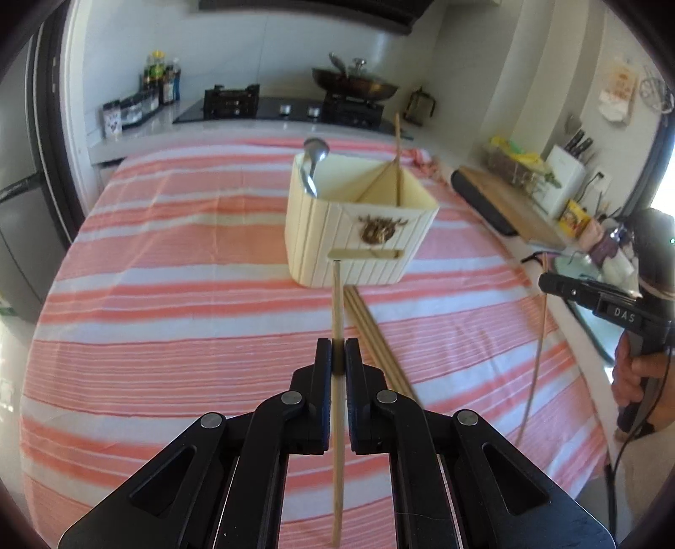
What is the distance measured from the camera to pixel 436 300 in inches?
13.84

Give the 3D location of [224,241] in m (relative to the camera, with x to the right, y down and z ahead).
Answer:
(-0.154, -0.053, 0.338)

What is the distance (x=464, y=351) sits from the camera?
0.30m

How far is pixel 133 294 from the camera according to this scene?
24.7cm

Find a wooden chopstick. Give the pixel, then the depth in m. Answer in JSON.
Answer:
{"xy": [336, 296], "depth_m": 0.153}

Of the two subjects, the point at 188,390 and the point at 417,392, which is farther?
the point at 417,392

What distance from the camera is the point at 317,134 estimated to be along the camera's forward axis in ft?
1.93

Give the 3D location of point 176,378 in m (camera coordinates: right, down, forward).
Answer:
(-0.154, 0.096, 0.207)

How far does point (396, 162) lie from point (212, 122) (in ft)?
1.75

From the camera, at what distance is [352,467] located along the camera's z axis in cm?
19.0

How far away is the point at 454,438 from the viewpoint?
6.1cm

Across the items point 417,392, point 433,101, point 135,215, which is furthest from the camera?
point 433,101

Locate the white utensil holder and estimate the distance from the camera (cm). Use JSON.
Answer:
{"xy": [359, 237], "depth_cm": 27.2}

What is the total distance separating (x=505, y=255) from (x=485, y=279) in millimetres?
131

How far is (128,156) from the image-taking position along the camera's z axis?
456mm

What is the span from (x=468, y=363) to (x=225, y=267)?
1.098ft

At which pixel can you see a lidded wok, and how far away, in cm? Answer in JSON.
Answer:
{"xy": [355, 87], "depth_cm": 65.5}

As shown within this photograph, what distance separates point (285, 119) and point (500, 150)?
73.3 centimetres

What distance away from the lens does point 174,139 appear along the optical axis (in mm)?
482

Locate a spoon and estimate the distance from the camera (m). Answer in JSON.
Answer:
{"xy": [314, 163], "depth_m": 0.310}

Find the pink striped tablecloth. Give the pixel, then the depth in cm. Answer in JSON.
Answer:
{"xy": [169, 296], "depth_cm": 26.2}

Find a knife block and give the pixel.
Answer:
[565,178]

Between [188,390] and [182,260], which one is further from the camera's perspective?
[182,260]
